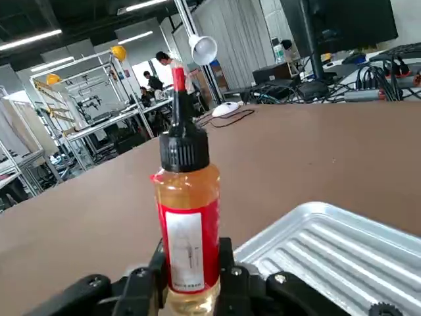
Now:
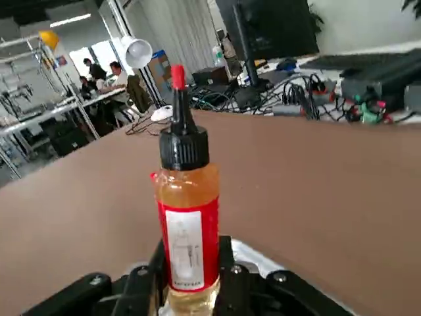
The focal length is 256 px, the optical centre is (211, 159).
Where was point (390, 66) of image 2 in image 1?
out of view
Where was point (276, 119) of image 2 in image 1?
[350, 104]
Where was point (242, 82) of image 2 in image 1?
[304, 79]
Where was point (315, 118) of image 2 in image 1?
[398, 99]
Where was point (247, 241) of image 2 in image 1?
[334, 205]
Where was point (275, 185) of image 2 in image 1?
[359, 158]
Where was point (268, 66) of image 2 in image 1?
[331, 64]
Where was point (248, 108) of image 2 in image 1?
[315, 99]
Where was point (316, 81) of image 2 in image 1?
[398, 63]
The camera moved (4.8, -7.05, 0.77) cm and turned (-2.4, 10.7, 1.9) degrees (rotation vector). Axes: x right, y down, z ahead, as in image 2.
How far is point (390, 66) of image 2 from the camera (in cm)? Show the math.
Same point in image 1: out of view, so can't triangulate
Depth by eye ≈ 61.1 cm
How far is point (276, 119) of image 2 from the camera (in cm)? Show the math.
Same point in image 1: (350, 104)
Lens distortion: small
Corrected for the turn = (350, 104) rotated by (2.4, -10.7, -1.9) degrees = (292, 94)
Shift in y = 94 − 119 = -25 px
Pixels from centre = 94 − 159 = -65 px
Depth = (focal length × move down − pixels from centre × move ahead) ÷ shift = (256 × (-7.05) − (-65) × 0.77) ÷ (-25) = (-1804.8 − (-50.05)) ÷ (-25) = -1754.75 ÷ (-25) = 70.2 cm
